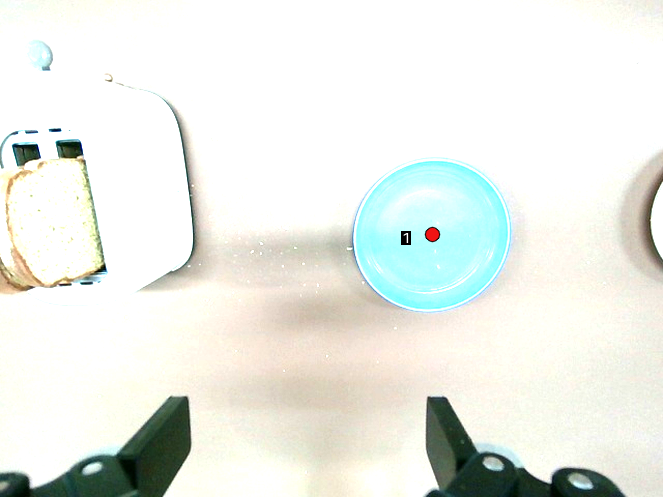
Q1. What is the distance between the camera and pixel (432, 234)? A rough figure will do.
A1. approx. 53 cm

